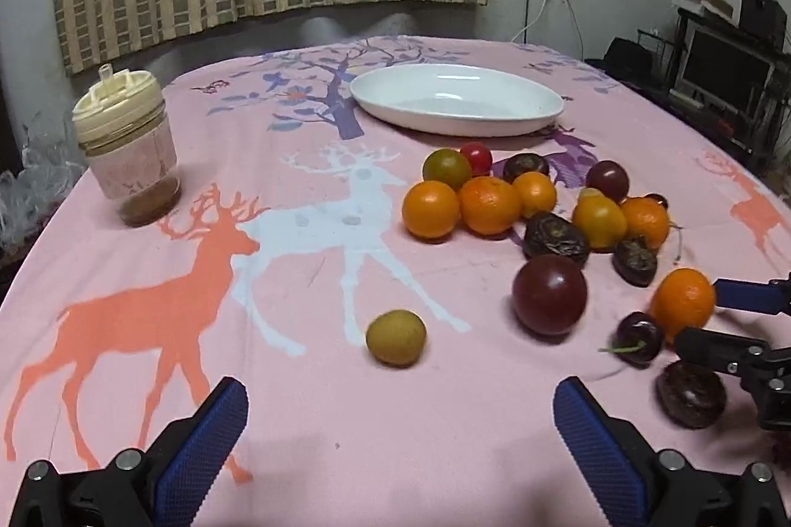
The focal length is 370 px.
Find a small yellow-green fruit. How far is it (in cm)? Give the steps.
Position in the image: (396, 337)
Edges: (368, 325), (423, 350)
Apparent size = sqrt((423 - 368)^2 + (350 - 325)^2) = 60 px
Physical size: about 2.8 cm
Distance = focal length * physical size / apparent size = 370 * 2.8 / 60 = 17.3 cm
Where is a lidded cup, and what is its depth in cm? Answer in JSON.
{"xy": [127, 149], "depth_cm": 21.4}
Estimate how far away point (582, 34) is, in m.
1.15
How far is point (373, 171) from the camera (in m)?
0.31
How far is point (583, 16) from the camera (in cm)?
109.9
